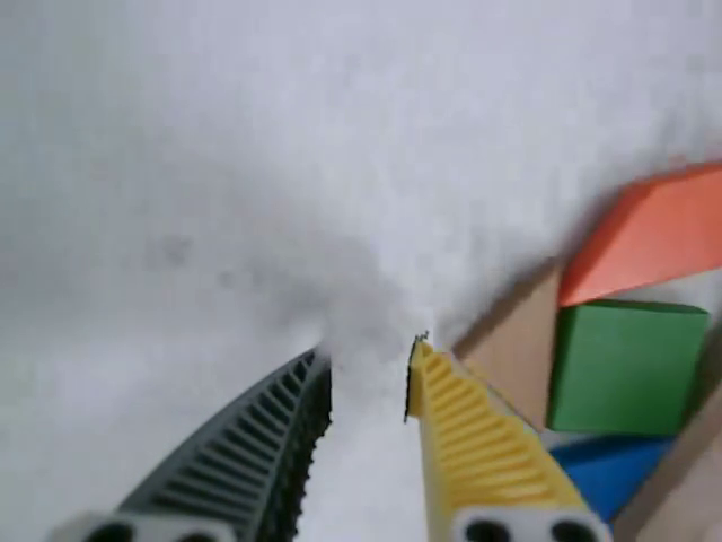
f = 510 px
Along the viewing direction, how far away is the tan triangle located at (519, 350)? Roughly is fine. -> 0.13 m
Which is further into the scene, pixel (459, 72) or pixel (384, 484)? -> pixel (384, 484)
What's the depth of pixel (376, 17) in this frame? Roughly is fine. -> 0.11 m
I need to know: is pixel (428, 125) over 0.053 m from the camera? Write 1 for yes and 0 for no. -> 1
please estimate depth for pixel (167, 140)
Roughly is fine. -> 0.12 m
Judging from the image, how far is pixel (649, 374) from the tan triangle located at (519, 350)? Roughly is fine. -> 0.03 m
